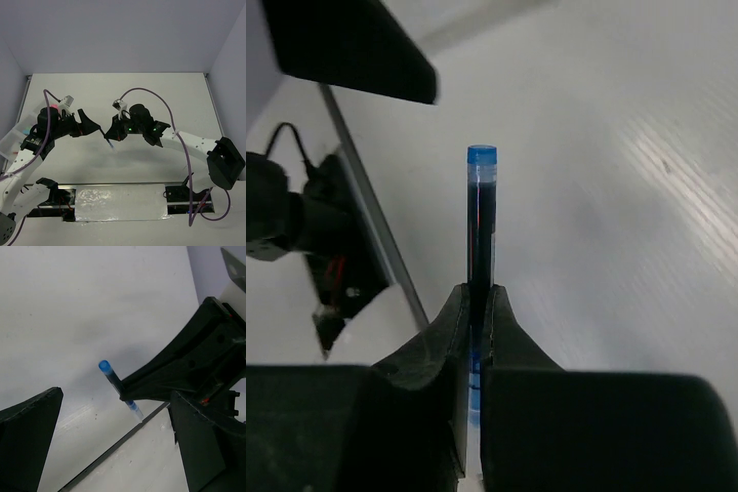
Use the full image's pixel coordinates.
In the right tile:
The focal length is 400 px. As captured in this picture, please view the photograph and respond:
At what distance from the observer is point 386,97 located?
46.1 centimetres

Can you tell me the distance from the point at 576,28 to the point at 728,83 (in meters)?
0.13

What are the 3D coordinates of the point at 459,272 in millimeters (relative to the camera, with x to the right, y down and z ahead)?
(-29, 23, 362)

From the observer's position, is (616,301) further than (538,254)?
No

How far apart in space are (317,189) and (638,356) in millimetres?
412

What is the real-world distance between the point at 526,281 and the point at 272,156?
467 millimetres

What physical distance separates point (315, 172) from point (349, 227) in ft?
0.37

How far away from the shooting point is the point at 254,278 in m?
0.57

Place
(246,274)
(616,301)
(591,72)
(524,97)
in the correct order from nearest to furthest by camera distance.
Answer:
(616,301) < (591,72) < (524,97) < (246,274)

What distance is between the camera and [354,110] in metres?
0.50

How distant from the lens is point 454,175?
1.255ft

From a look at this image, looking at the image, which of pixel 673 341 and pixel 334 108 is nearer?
pixel 673 341

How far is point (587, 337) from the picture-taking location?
0.29 m

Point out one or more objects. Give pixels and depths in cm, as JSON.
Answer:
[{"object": "pen", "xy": [482, 221], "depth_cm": 13.2}]

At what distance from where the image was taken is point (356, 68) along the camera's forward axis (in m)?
0.16

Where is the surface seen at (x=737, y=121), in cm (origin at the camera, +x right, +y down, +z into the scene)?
(15.6, -7.9, 25.1)

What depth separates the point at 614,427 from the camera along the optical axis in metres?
0.03

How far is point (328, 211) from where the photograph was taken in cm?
42.6
